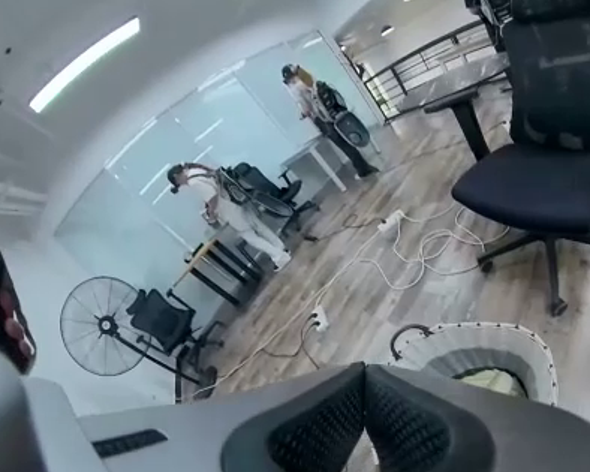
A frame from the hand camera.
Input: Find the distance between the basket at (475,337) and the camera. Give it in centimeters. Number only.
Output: 41.2
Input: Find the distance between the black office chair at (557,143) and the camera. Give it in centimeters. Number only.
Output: 48.7
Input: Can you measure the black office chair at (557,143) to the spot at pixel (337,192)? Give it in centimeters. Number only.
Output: 289.6
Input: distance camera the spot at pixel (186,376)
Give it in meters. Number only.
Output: 2.044
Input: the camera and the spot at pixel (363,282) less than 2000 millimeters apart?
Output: Yes
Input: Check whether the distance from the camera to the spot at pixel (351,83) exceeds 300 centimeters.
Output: Yes
